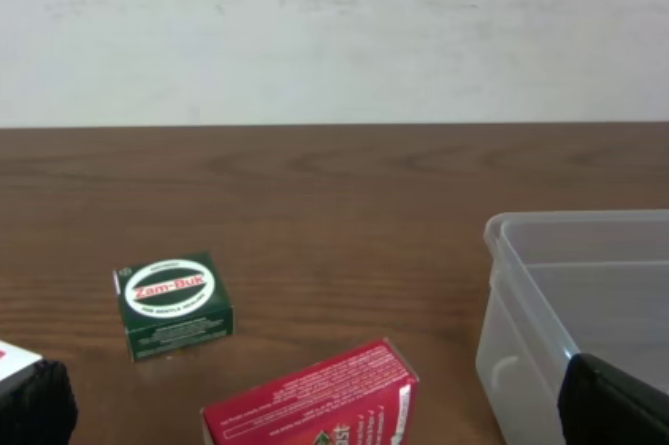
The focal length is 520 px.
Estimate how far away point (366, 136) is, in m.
0.595
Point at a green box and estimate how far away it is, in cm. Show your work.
Location: (176, 309)
Edges: (122, 316), (223, 289)
Apparent size = √((223 - 122)² + (316 - 289)²) = 105 px
True size ≈ 6.2 cm
Distance = focal length × true size / apparent size = 520 × 6.2 / 105 = 30.7 cm
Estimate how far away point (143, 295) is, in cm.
31.9
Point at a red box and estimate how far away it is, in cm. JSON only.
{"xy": [309, 431], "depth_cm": 19.5}
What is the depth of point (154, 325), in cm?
30.0
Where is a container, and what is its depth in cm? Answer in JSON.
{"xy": [666, 290], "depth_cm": 30.0}
